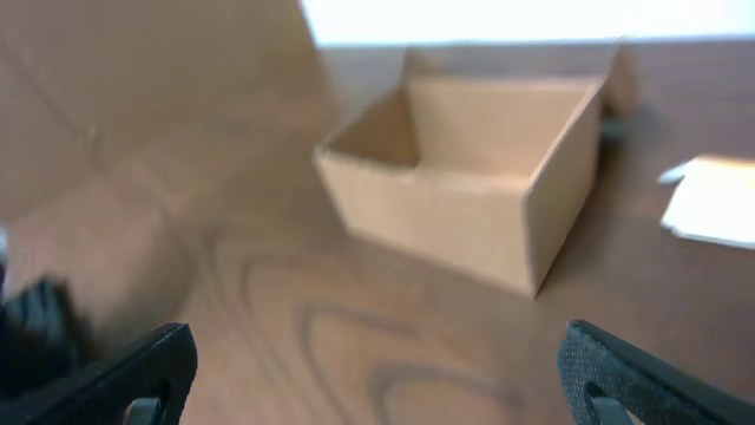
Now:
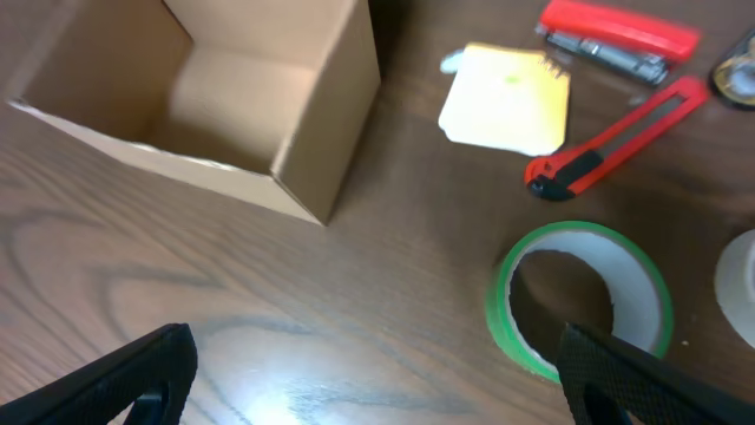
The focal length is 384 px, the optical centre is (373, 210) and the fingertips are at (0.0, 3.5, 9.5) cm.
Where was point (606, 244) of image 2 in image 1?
out of view
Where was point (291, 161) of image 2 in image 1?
[539, 187]
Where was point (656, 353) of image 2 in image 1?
out of view
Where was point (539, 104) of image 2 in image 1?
out of view
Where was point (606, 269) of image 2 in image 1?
out of view
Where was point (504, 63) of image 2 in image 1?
[742, 169]
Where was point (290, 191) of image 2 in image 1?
[527, 224]
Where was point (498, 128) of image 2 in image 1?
[747, 222]
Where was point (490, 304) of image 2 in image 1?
out of view
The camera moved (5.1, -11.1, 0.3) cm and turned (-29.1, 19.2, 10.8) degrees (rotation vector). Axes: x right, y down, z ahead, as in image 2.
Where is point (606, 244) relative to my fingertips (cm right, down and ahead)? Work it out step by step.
Same point in image 1: out of view, so can't triangulate
Depth by eye ≈ 22.2 cm
Right of the camera = (x - centre x) * depth / focal length = (606 - 373) * 22.2 / 384 = 13.5 cm
Down from the camera = (y - centre y) * depth / focal length = (244 - 210) * 22.2 / 384 = 2.0 cm
From the fingertips = (right, down, depth) - fingertips = (13.5, 2.0, 22.2) - (0.0, 3.5, 9.5) = (13.5, -1.5, 12.7) cm
Between the fingers? no
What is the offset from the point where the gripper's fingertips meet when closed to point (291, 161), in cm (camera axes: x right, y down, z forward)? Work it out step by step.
Same point in image 1: (539, 187)
Lens distortion: small
With the camera's turn undone = (539, 187) rotated by (29.1, -19.2, -10.8) degrees = (389, -47)
Disparity in y = -47 - 161 = -208 px
Pixels from centre = -47 - 210 = -257 px
Depth = (focal length * move down - pixels from centre * move ahead) / disparity = (384 * (-11.1) - (-257) * 0.3) / (-208) = (-4262.4 - (-77.1)) / (-208) = -4185.3 / (-208) = 20.1 cm
Right of the camera = (x - centre x) * depth / focal length = (291 - 373) * 20.1 / 384 = -4.3 cm
Down from the camera = (y - centre y) * depth / focal length = (161 - 210) * 20.1 / 384 = -2.6 cm
From the fingertips = (right, down, depth) - fingertips = (-4.3, -2.6, 20.1) - (0.0, 3.5, 9.5) = (-4.3, -6.1, 10.6) cm
Between the fingers? no
